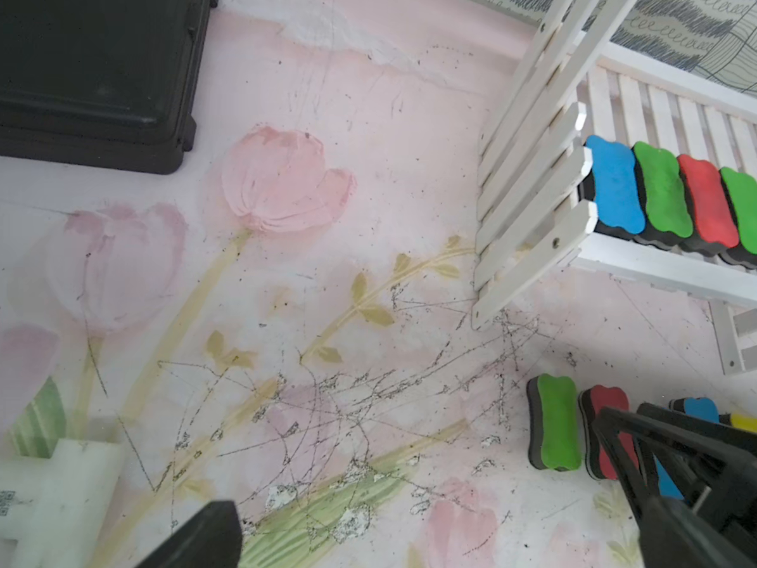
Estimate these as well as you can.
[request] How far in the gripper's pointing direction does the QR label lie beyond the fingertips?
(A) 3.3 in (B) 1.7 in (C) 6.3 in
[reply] A
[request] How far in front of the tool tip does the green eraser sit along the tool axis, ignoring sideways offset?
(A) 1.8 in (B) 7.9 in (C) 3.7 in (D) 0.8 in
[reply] B
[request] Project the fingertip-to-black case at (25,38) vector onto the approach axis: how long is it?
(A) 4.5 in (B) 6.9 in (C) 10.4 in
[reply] C
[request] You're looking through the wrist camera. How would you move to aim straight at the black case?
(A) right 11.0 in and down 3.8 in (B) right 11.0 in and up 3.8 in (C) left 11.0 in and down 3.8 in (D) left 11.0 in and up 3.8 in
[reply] D
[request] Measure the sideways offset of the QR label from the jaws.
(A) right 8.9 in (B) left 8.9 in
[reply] B
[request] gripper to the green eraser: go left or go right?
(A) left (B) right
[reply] B
